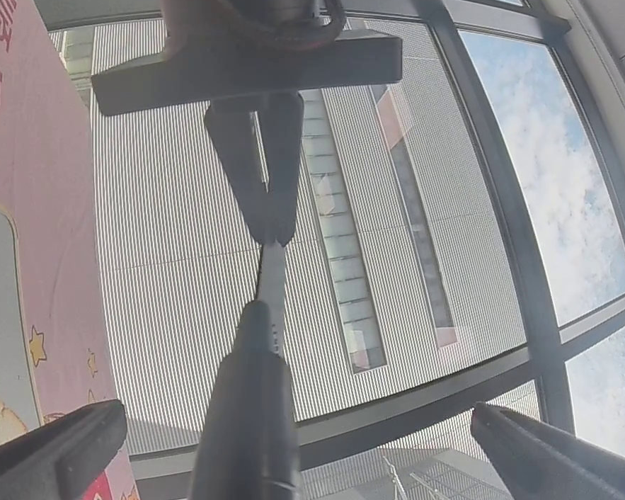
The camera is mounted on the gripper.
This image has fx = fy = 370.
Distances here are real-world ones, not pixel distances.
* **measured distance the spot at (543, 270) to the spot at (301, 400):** 949mm
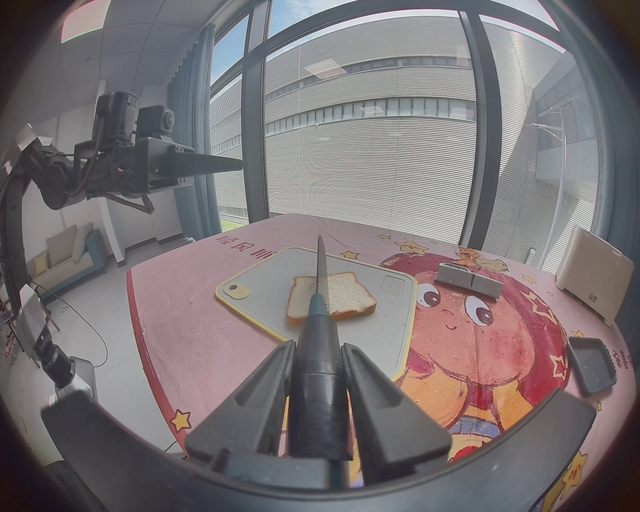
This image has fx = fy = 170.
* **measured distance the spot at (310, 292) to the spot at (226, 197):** 2091mm
